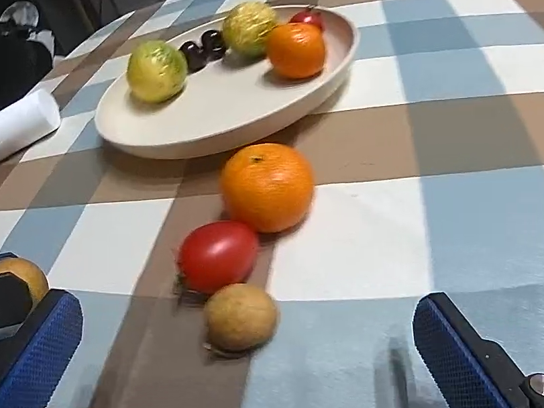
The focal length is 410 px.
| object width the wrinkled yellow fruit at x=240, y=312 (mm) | 25 |
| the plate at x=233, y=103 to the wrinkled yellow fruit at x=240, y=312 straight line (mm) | 178 |
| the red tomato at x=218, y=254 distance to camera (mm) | 156 |
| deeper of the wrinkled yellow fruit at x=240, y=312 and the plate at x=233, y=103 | plate |
